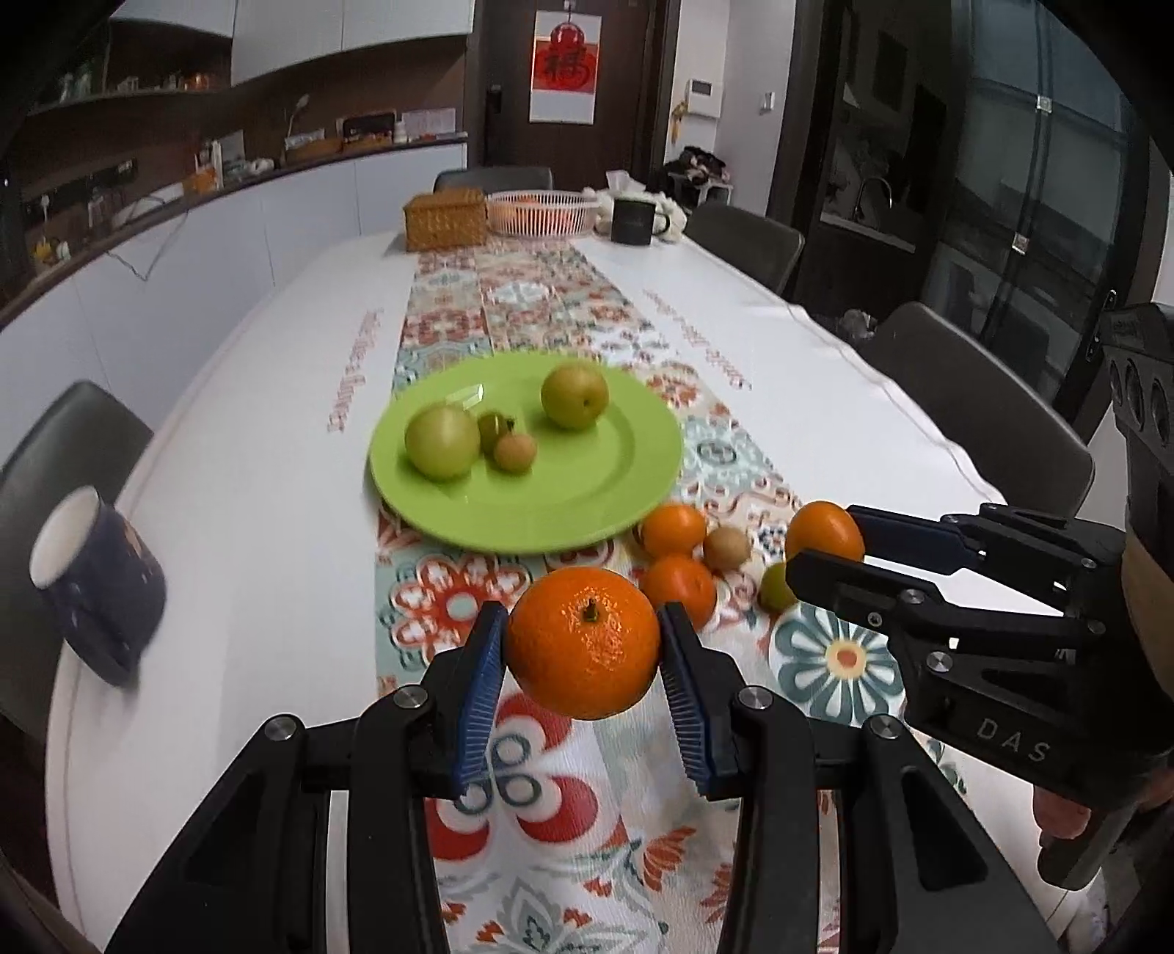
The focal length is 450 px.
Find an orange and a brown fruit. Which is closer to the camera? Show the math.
Orange: pixel (585, 641), depth ~ 9.4 cm
Brown fruit: pixel (726, 547), depth ~ 24.3 cm
Comparison: 9.4 < 24.3
Closer to the camera: orange
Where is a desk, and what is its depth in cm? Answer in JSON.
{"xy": [243, 514], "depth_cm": 26.1}
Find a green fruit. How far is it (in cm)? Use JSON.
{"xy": [773, 587], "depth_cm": 23.1}
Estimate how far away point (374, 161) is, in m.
1.277
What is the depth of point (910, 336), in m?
0.455
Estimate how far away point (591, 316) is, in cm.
50.8
